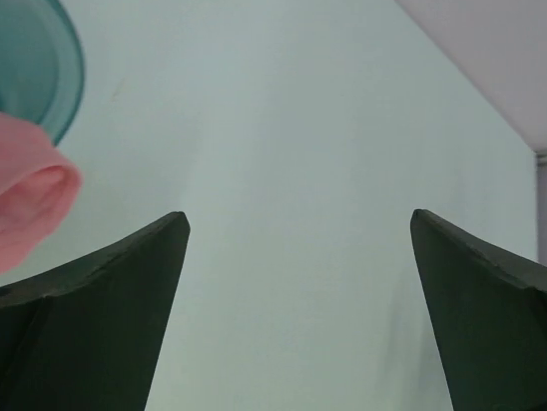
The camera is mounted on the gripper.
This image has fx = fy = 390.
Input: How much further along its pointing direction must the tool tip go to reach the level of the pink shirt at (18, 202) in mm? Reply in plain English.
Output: That'd be 24 mm.
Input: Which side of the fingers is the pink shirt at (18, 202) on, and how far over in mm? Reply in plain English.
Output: From here, 134 mm to the left.
